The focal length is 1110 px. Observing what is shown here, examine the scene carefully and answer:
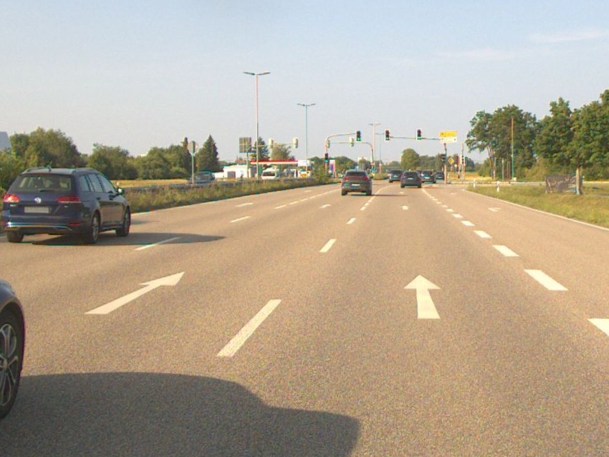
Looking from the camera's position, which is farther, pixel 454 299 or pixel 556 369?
pixel 454 299

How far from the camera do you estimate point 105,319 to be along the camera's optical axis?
11.5m

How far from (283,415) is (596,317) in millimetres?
5558

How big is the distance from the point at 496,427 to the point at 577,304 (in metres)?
6.39

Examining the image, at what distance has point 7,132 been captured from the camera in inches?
1572

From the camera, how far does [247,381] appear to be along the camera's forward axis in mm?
8164

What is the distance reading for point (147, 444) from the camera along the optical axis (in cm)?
634

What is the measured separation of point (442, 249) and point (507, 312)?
9.68 metres

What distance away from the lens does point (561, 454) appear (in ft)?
19.6

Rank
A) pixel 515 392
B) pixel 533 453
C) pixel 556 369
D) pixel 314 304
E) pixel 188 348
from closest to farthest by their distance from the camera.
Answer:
pixel 533 453 < pixel 515 392 < pixel 556 369 < pixel 188 348 < pixel 314 304

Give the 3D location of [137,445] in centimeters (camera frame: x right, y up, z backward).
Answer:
(-90, -113, -627)

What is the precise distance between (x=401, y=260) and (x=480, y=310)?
6730 mm

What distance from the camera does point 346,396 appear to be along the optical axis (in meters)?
7.62

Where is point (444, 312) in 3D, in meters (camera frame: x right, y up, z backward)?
(1.52, -0.87, -12.03)

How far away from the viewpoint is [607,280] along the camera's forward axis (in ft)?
50.8

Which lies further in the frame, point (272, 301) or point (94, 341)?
point (272, 301)

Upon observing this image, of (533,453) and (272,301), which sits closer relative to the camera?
(533,453)

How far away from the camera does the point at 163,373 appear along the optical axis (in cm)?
850

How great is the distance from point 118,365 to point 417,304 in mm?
4731

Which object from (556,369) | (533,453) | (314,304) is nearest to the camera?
(533,453)

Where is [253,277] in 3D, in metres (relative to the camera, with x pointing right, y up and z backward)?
(-0.72, -0.66, -15.96)

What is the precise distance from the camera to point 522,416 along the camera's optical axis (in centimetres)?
690

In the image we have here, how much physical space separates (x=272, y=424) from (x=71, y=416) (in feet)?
4.18
